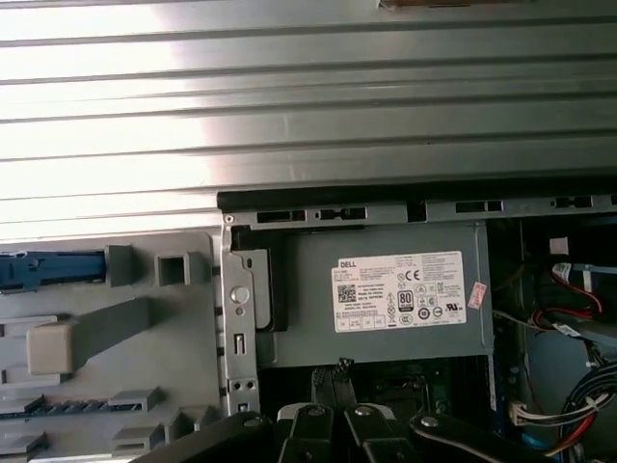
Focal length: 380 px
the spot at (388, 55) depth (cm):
38
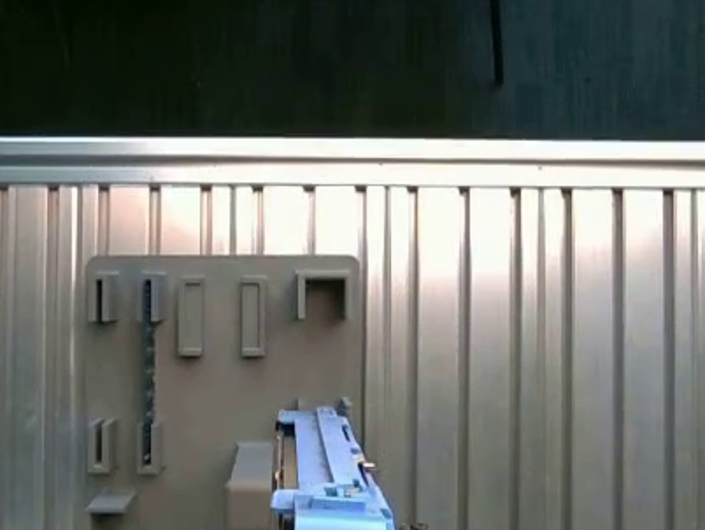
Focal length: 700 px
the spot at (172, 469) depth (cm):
51
